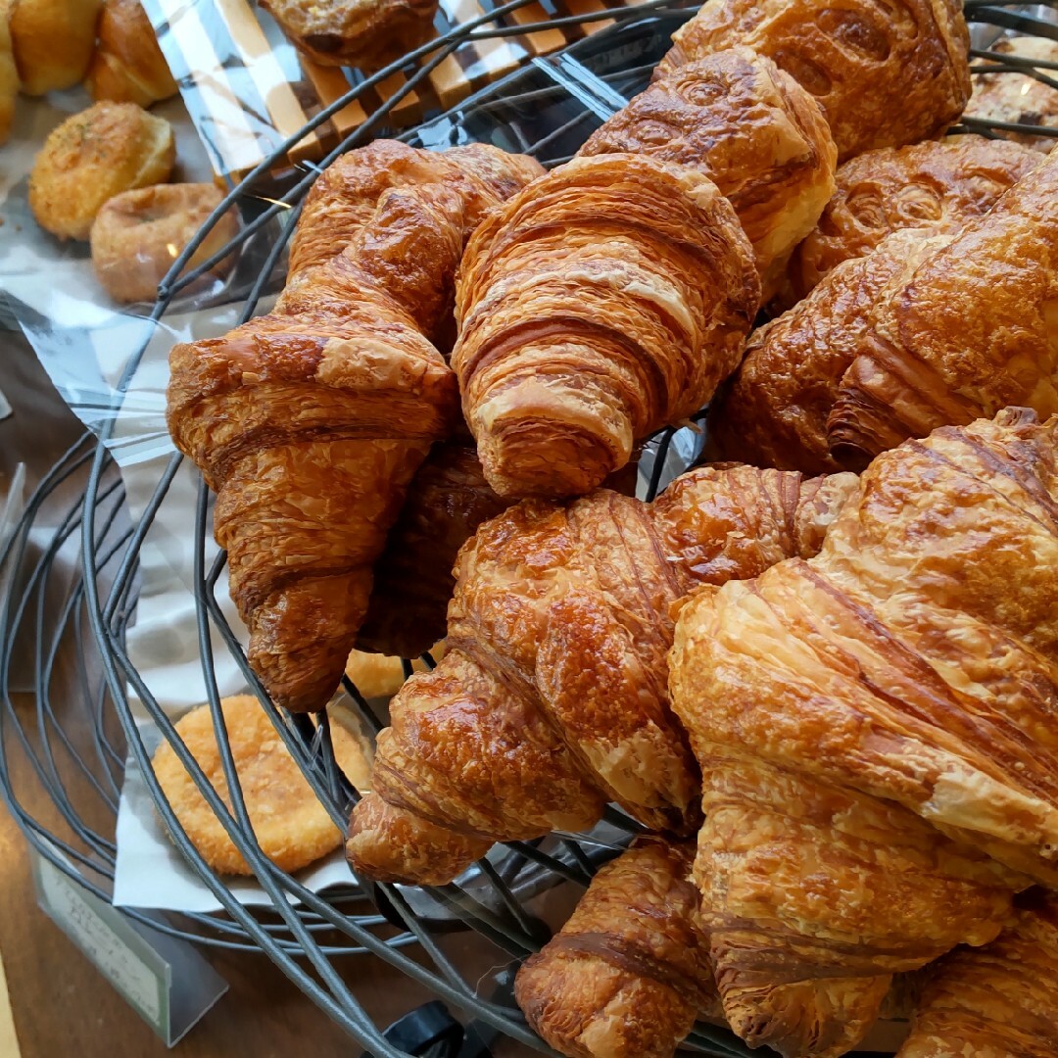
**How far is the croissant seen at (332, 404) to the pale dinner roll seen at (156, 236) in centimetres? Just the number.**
34.6

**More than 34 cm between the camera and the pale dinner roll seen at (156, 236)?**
Yes.

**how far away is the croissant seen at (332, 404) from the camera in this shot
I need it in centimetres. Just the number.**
39.9

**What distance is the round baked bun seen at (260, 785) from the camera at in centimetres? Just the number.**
57.6

